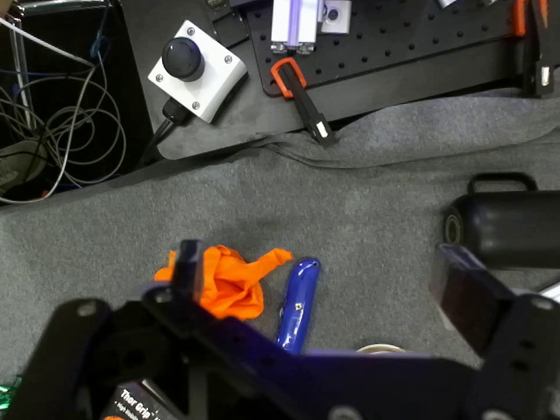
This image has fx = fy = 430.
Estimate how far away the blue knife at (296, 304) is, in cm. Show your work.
True span ~ 3.4 cm
Edge pixels: (284, 302), (312, 307)
Span in pixels = sqrt((312 - 284)**2 + (307 - 302)**2) = 28 px
Distance from the camera = focal length * true span / span in pixels = 430 * 3.4 / 28 = 52.2 cm
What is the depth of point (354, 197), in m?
0.510
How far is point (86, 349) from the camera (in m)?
0.094
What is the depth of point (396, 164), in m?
0.497
